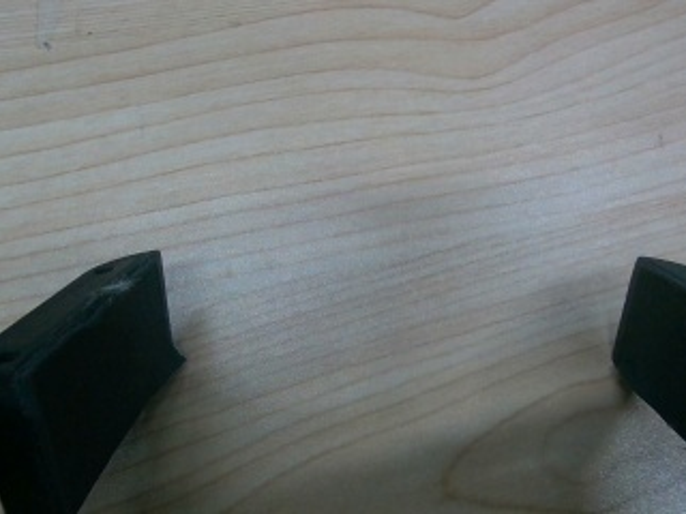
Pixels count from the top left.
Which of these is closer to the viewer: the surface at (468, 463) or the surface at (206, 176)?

The surface at (468, 463).

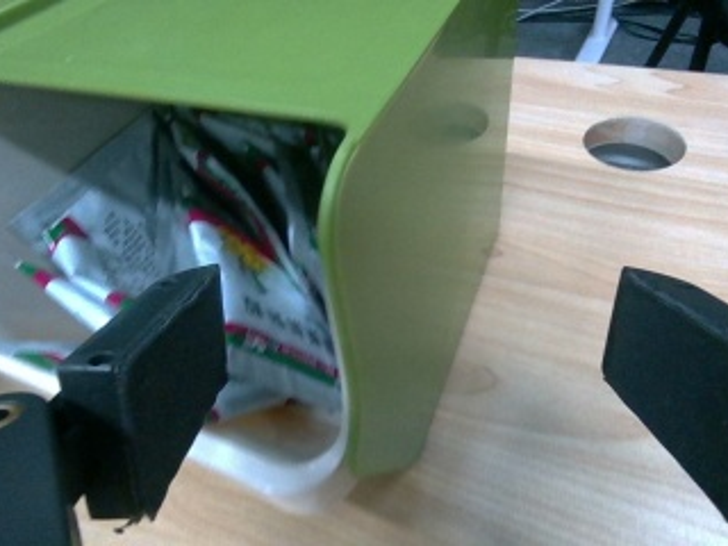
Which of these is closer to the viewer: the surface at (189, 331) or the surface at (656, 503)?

The surface at (189, 331).

